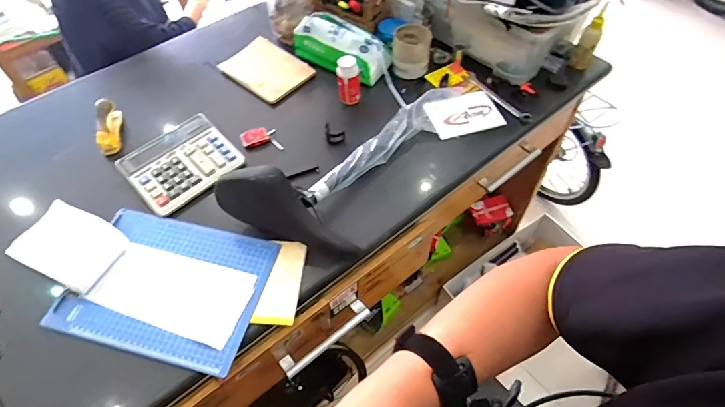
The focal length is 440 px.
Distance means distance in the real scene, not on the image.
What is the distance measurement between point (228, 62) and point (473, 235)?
103.6 cm

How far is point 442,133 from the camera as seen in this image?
2.957ft

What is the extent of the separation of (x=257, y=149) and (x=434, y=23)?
0.530m

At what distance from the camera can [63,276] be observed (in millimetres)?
697

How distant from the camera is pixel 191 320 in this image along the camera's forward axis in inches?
26.64

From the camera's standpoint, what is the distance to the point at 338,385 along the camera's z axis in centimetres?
124.3

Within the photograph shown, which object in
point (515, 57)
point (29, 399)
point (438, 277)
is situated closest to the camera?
point (29, 399)

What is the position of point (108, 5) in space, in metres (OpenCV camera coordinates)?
(-0.641, -0.501, 1.100)

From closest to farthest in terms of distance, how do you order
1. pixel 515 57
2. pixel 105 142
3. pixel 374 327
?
pixel 105 142, pixel 515 57, pixel 374 327

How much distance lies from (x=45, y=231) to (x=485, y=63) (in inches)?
38.33

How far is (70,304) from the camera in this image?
27.64 inches

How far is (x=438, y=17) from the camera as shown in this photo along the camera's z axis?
100.2cm

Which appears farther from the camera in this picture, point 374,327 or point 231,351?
point 374,327

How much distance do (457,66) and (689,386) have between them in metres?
0.910

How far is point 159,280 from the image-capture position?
72.3 cm

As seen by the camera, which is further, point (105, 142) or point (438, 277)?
point (438, 277)

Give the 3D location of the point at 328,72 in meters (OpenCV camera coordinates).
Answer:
(-0.081, -0.310, 1.030)

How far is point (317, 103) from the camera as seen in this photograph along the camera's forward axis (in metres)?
0.984

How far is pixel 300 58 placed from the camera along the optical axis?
3.424 ft

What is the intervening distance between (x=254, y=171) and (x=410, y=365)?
436mm

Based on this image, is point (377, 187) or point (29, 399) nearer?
point (29, 399)

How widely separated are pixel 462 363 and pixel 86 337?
0.602 metres

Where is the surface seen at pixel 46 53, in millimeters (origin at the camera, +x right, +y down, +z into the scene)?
(-1465, -695, 2022)
